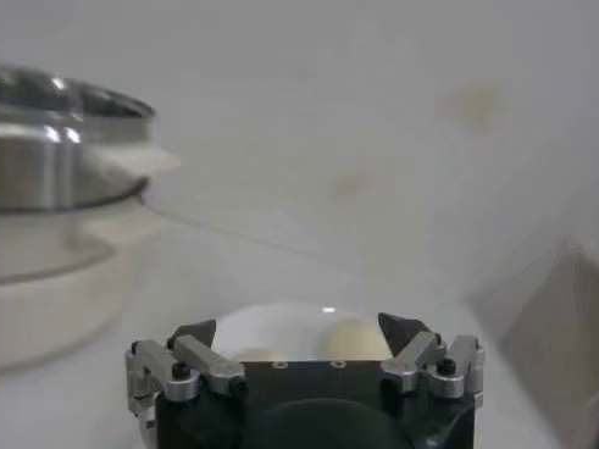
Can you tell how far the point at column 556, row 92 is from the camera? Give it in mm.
Roughly 597mm.
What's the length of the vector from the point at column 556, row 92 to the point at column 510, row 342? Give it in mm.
Around 423mm.
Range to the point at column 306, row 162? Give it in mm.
It's roughly 657mm from the lens.
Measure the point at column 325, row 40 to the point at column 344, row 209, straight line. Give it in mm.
They're about 260mm apart.
